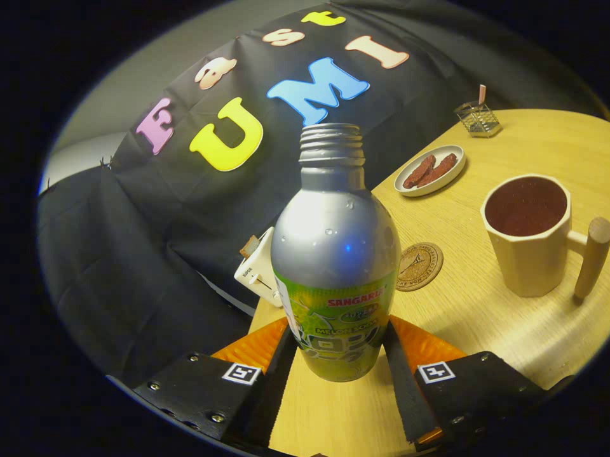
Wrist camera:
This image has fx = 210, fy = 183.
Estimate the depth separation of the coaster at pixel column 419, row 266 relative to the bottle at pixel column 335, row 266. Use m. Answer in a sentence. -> With the bottle at pixel column 335, row 266 set to zero depth, the coaster at pixel column 419, row 266 sits at 0.202 meters.
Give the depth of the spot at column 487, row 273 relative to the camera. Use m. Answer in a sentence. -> Looking through the camera, the spot at column 487, row 273 is about 0.174 meters away.
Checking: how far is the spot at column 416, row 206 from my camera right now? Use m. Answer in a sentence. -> The distance from the camera to the spot at column 416, row 206 is 0.414 meters.
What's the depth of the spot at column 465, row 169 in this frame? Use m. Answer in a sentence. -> The camera's distance to the spot at column 465, row 169 comes out to 0.354 meters.
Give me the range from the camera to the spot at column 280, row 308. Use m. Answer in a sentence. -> From the viewpoint of this photo, the spot at column 280, row 308 is 0.524 meters away.
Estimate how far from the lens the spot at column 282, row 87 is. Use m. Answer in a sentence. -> Relative to the camera, the spot at column 282, row 87 sits at a depth of 0.685 meters.
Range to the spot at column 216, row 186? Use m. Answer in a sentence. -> Judging by eye, the spot at column 216, row 186 is 0.803 meters from the camera.
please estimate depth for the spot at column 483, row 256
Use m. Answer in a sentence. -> The distance from the camera to the spot at column 483, row 256 is 0.194 meters.
